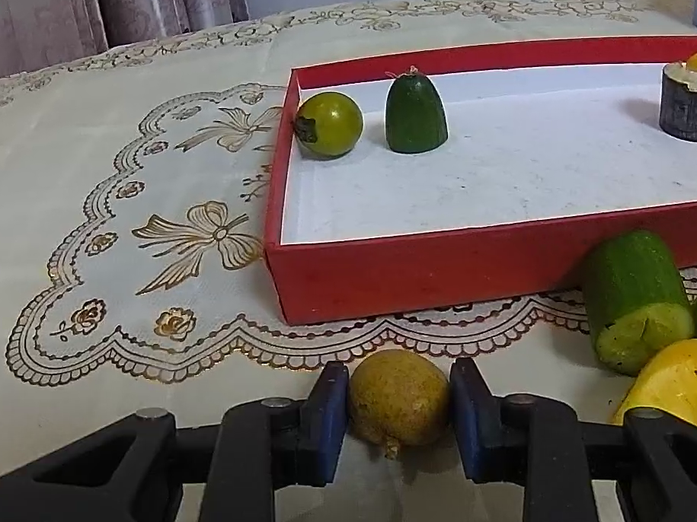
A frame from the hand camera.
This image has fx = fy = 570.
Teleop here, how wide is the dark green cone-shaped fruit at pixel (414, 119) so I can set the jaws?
30 mm
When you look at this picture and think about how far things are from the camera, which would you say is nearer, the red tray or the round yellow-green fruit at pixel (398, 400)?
The round yellow-green fruit
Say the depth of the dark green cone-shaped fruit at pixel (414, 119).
285 mm
